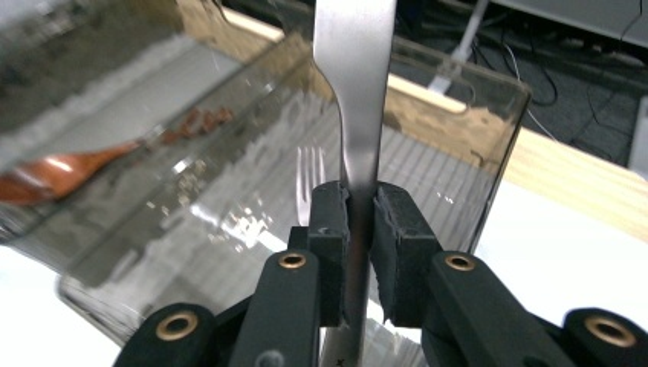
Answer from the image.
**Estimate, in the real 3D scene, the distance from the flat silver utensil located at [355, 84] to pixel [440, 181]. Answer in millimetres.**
201

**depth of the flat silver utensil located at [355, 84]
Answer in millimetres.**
95

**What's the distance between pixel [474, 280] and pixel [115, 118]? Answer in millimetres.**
338

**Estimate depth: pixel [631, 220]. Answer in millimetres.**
256

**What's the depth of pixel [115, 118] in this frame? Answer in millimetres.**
306

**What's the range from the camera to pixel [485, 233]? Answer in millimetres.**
250

